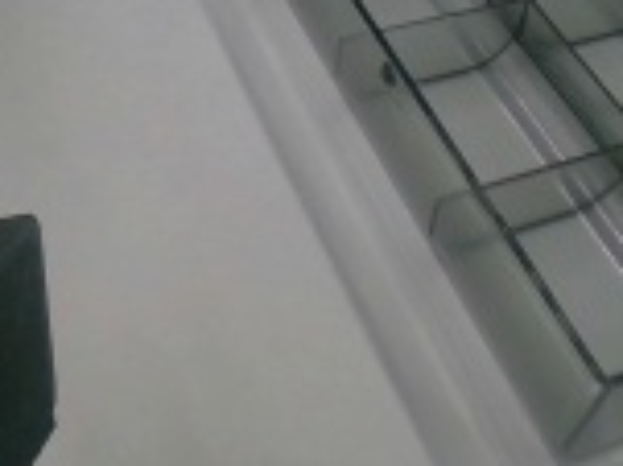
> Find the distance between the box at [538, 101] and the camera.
The z-distance from the camera to the box at [538, 101] is 26.5cm.
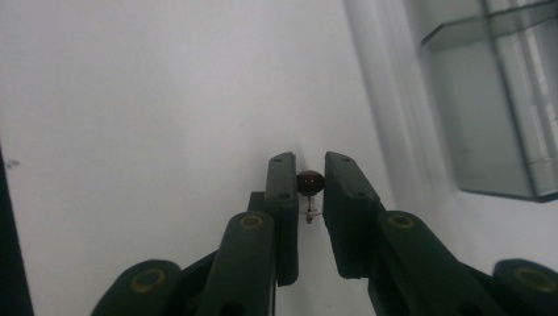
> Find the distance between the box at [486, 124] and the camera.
The z-distance from the camera to the box at [486, 124] is 9.2cm.
